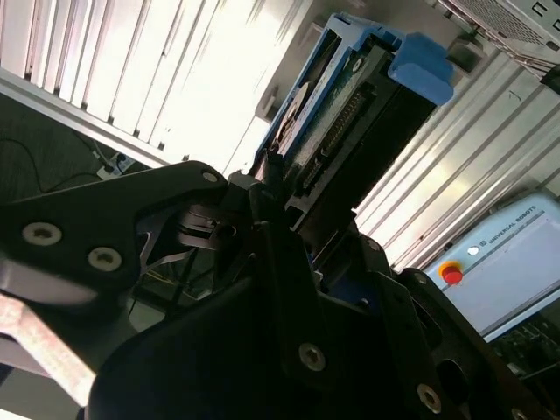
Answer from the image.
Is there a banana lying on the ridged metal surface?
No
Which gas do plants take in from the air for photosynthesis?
Carbon dioxide
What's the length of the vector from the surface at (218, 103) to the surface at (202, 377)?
46.3 cm
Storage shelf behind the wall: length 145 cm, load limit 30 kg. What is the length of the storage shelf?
145 cm
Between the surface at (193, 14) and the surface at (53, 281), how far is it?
44.5 cm
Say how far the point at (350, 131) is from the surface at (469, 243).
50.4 cm
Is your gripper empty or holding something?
It appears to be holding something
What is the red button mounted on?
The light blue control panel
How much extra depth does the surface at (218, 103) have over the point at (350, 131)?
36.6 cm
